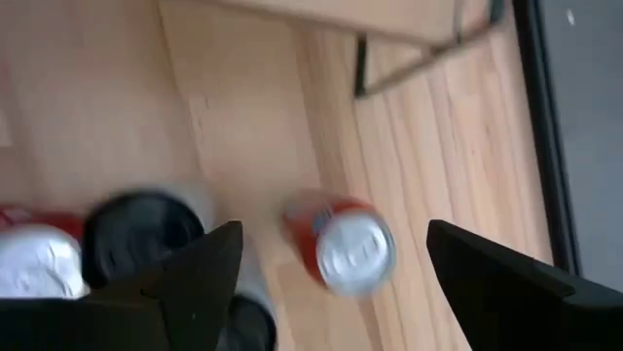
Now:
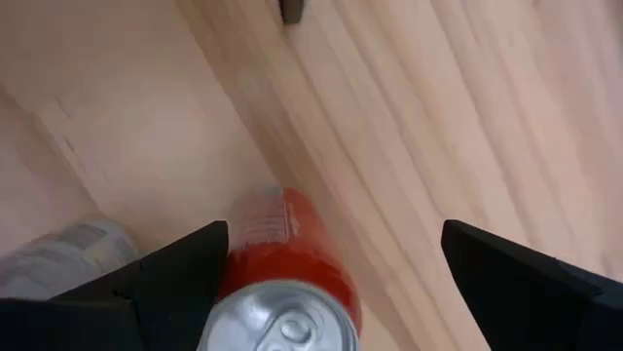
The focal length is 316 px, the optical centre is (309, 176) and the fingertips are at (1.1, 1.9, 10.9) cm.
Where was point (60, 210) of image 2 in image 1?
[175, 164]
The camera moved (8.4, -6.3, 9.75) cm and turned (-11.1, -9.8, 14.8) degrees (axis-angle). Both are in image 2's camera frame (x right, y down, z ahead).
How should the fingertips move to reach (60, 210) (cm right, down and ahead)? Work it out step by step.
Same point in image 1: (175, 164)
Lens distortion: small
Without the rotation = (175, 164) rotated by (11.1, 9.8, -14.8) degrees = (227, 131)
Parallax in x = 227 - 60 = 167 px
Pixels from centre = 227 - 309 = -82 px
Depth = (focal length * move right - pixels from centre * move ahead) / parallax = (316 * 8.4 - (-82) * 9.75) / 167 = (2654.4 - (-799.5)) / 167 = 3453.9 / 167 = 20.7 cm
Right of the camera ~ -16.5 cm
Down from the camera ~ 2.3 cm
From the fingertips = (right, down, depth) - fingertips = (-16.5, 2.3, 20.7) - (1.1, 1.9, 10.9) = (-17.6, 0.4, 9.8) cm
Is that point where the fingertips would close? no
